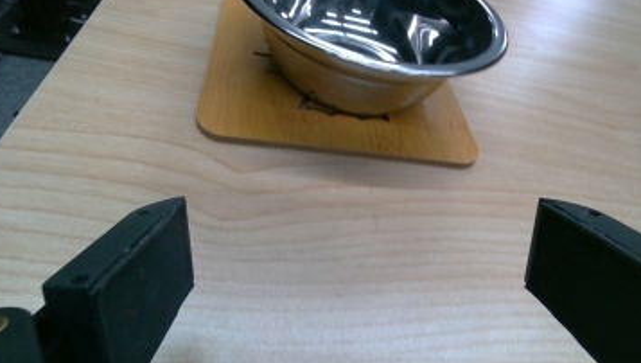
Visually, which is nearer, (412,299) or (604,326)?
(604,326)

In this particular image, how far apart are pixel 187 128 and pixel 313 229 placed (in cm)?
7.4

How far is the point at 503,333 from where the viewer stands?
139 mm

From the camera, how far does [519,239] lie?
171 mm

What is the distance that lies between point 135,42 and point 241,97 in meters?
0.071

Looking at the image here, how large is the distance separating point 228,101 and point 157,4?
10.2cm

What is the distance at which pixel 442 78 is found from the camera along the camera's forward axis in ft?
0.500

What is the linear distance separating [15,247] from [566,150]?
0.865ft

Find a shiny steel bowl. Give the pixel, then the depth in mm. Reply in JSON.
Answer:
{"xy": [372, 35], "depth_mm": 240}

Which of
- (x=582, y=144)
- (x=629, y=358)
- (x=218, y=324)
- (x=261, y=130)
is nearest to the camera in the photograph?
(x=629, y=358)

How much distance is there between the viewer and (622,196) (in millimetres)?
206

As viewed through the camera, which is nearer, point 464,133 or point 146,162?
point 146,162

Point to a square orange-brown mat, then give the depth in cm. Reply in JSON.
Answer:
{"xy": [250, 114], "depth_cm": 18.4}

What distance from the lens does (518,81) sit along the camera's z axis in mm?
265

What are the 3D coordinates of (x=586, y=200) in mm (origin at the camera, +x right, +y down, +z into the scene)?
(137, 10, 198)

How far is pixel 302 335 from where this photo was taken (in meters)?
0.124

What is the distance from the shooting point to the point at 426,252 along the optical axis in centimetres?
15.6

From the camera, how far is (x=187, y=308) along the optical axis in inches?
4.85

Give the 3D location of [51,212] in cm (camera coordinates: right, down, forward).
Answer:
(-9.4, 1.1, 13.6)
